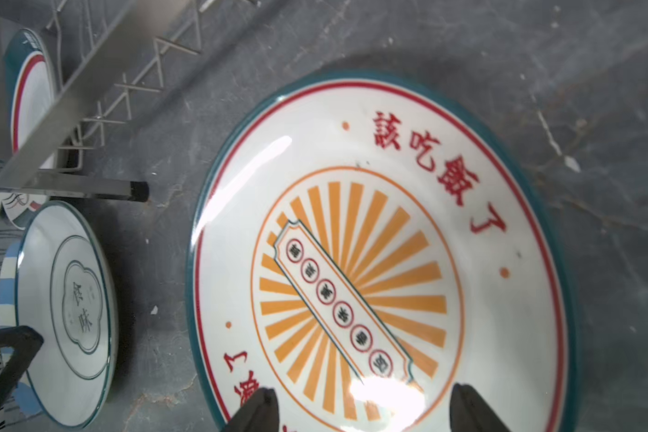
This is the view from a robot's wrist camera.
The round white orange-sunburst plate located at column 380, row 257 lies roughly 2.4 in from the fingertips.
